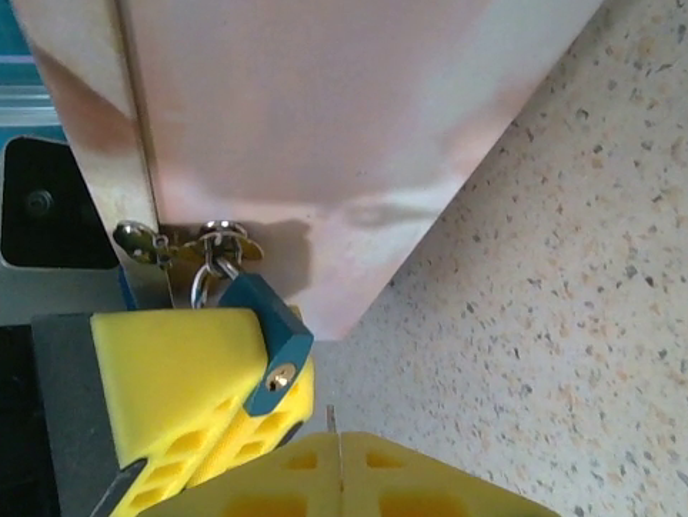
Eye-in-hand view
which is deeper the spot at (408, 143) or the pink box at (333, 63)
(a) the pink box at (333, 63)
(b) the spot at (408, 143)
(b) the spot at (408, 143)
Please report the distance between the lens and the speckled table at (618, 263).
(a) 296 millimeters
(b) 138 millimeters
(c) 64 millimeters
(b) 138 millimeters
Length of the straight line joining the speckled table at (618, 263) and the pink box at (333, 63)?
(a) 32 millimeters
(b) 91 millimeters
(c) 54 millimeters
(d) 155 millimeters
(b) 91 millimeters
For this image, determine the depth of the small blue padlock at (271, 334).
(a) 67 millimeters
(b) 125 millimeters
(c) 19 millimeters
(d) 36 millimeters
(b) 125 millimeters
